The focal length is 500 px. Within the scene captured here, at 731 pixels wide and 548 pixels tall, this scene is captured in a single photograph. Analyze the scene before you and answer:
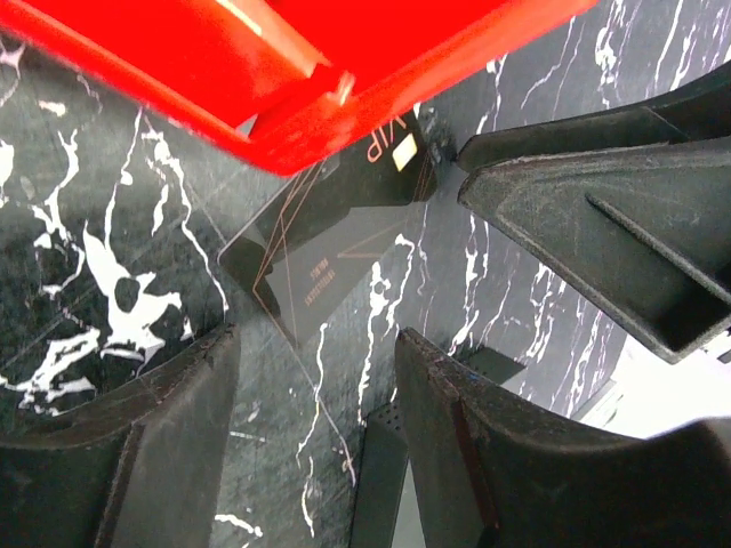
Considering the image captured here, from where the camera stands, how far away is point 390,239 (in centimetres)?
18.8

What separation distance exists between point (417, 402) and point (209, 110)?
77 millimetres

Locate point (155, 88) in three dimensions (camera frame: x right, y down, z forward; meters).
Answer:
(-0.033, -0.029, 0.076)

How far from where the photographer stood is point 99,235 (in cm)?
10.9

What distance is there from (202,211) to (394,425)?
136 mm

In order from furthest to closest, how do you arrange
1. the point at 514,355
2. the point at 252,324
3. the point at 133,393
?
the point at 514,355, the point at 252,324, the point at 133,393

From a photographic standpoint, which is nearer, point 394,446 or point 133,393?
point 133,393

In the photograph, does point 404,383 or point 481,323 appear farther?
point 481,323

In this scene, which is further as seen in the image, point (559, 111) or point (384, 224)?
point (559, 111)

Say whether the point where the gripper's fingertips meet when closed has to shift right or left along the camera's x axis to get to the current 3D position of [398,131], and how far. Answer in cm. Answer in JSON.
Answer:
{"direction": "right", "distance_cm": 2.6}

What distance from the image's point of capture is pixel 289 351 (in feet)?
0.56

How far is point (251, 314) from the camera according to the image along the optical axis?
0.15 m

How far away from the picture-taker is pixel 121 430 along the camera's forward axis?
67 millimetres

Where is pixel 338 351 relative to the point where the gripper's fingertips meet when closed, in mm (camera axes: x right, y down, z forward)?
(5, 11, 42)

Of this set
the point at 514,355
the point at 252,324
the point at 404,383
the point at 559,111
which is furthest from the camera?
the point at 514,355

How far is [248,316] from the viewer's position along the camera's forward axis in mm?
151

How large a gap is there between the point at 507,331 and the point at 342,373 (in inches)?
5.64

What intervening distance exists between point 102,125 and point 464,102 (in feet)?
0.44

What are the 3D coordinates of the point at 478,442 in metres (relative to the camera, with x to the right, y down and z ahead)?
(0.016, 0.025, 0.074)

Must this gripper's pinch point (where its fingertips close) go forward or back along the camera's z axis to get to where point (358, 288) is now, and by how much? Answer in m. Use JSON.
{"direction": "forward", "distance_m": 0.036}

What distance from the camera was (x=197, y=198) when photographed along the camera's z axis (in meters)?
0.12

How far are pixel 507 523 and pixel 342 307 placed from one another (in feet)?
0.41

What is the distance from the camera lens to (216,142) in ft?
0.29

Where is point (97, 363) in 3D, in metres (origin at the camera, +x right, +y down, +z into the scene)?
(-0.068, 0.023, 0.119)

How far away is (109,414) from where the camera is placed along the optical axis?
76 millimetres

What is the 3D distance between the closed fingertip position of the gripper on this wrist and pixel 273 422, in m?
0.05

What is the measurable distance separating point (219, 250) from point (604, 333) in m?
0.43
